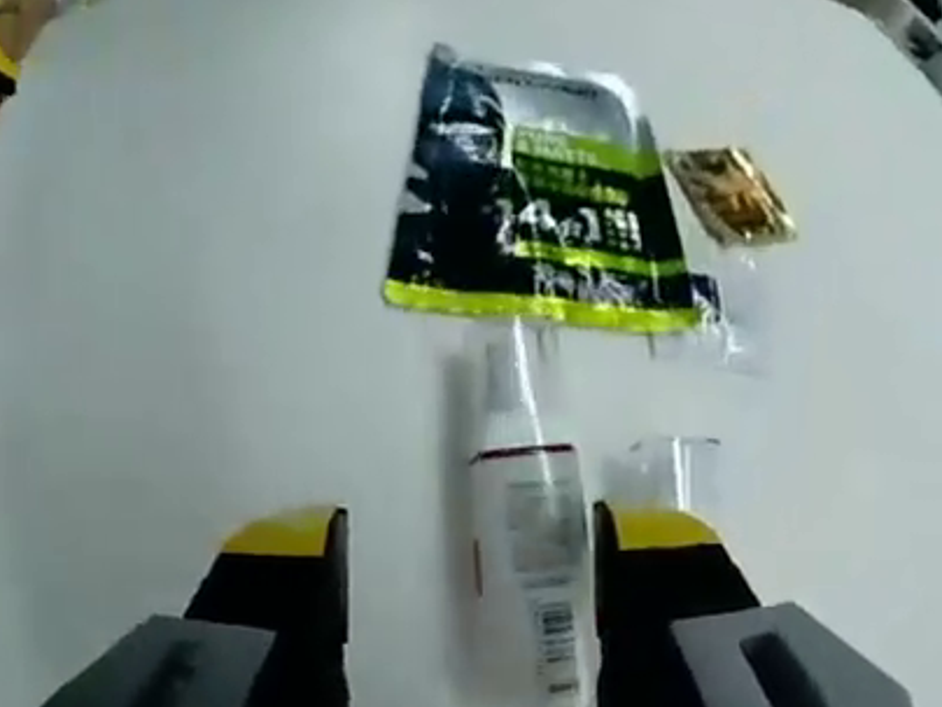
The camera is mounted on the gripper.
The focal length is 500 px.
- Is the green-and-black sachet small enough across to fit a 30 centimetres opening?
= yes
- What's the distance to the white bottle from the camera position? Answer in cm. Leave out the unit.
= 10.8
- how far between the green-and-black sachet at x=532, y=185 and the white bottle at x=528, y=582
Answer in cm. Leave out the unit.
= 15.2
